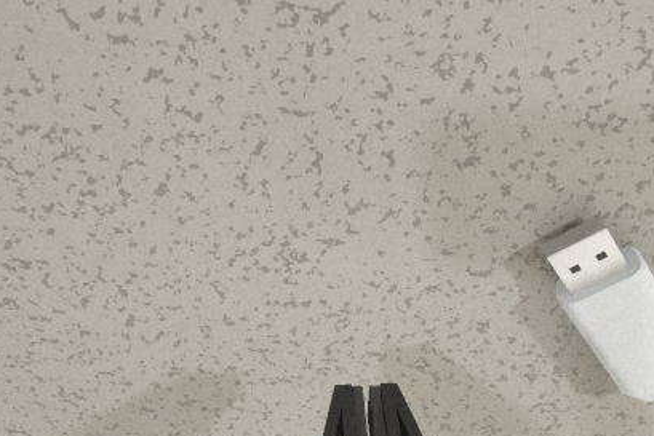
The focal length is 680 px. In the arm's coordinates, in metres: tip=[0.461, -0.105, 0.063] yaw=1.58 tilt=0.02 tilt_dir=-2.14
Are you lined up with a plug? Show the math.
Plug: at (621, 312)
Where the gripper would land: (356, 288)
Offset right in the image ≈ 0.052 m
Offset up in the image ≈ 0.002 m
Image right, in the arm's axes = (cos(yaw), sin(yaw)) = (cos(1.58), sin(1.58)) = (-0.009, 1.000)
Image up, in the arm's axes = (-sin(yaw), cos(yaw)) = (-1.000, -0.009)
Move = offset right * image right + offset up * image up = 0.052 * (-0.009, 1.000) + 0.002 * (-1.000, -0.009) = (-0.002, 0.052) m
Goal = tip + move = (0.461, -0.105) + (-0.002, 0.052) = (0.459, -0.053) m
Length of the move = sqrt((-0.002)^2 + 0.052^2) = 0.052 m
Lined up (within 0.02 m)? 0.052 >= 0.02, so no
